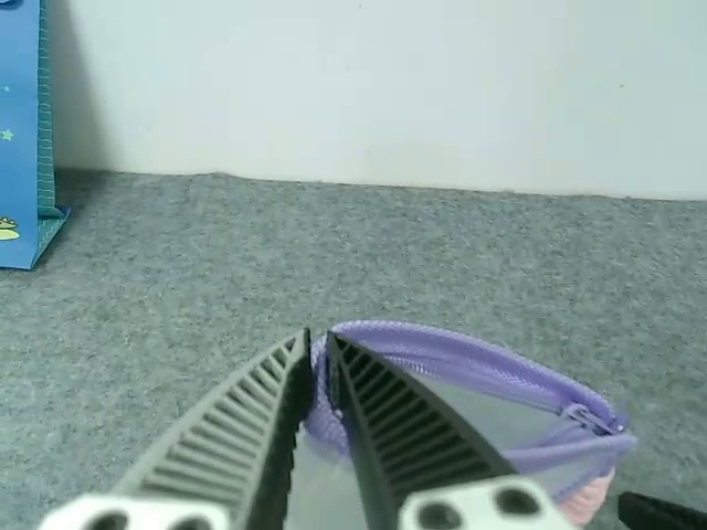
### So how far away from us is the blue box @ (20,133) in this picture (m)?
About 0.370 meters.

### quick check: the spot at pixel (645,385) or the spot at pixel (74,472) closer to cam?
The spot at pixel (74,472), by the look of it.

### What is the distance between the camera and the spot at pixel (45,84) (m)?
0.372 meters.

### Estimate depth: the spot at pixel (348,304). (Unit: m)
The camera is 0.412 meters from the spot at pixel (348,304).

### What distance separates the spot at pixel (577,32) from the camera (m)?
Depth: 0.424 meters.

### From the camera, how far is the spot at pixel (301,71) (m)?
It's roughly 0.437 meters from the lens.

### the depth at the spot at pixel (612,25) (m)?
The camera is 0.421 meters from the spot at pixel (612,25).

